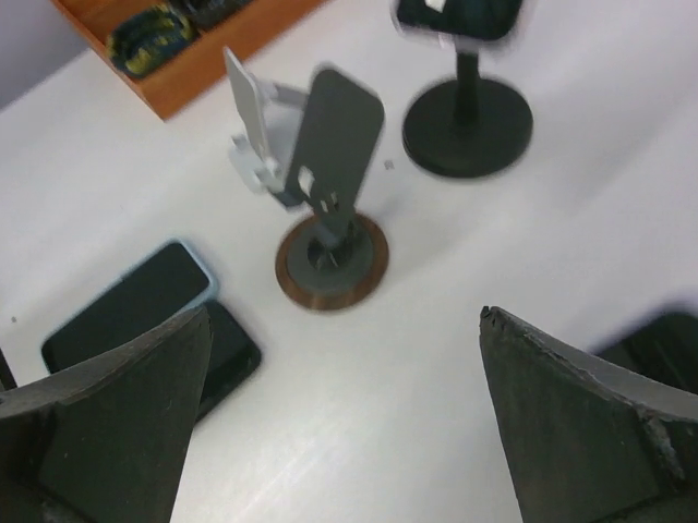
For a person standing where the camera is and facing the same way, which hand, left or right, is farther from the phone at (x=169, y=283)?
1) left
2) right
2)
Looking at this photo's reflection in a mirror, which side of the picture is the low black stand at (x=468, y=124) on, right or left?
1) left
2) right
1)
